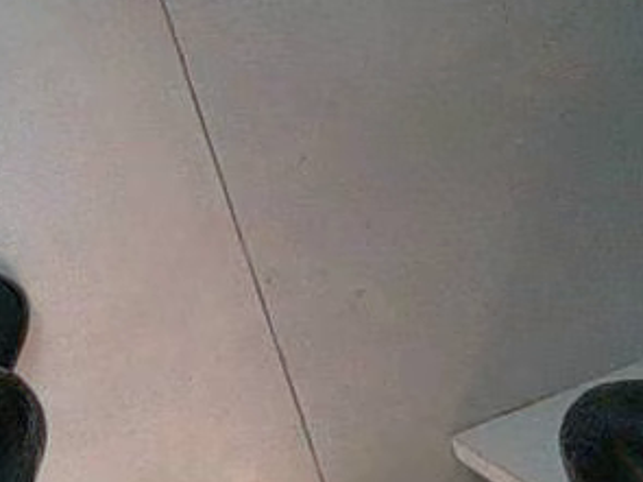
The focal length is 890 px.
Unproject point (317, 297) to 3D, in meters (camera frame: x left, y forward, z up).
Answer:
(0.005, 0.669, -0.044)

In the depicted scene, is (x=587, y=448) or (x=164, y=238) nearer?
(x=587, y=448)

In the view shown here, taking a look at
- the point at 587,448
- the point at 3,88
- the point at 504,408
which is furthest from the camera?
the point at 504,408

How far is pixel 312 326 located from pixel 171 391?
11.8 cm

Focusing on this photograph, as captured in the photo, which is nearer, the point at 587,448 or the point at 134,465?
the point at 587,448

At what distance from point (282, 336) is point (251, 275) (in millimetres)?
52

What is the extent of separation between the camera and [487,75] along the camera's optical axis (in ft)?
2.312

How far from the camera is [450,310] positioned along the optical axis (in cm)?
69.7

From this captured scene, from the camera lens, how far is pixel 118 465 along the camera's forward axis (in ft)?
2.073

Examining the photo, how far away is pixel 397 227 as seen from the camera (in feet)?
2.246

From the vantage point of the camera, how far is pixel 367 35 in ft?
2.214

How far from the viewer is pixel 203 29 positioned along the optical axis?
64.1 centimetres

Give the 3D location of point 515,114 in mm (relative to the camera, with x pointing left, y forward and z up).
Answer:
(-149, 712, 97)

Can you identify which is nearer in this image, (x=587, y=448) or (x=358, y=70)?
(x=587, y=448)

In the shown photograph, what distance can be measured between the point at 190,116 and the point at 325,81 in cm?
10.5

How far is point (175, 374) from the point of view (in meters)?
0.641

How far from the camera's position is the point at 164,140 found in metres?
0.635

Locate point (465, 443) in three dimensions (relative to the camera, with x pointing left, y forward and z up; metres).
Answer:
(-0.110, 0.683, -0.157)

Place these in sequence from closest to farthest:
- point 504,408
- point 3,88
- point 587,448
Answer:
1. point 587,448
2. point 3,88
3. point 504,408

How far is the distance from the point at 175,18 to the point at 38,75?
10.6 cm

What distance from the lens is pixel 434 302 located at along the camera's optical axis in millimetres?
694

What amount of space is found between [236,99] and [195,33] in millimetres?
55
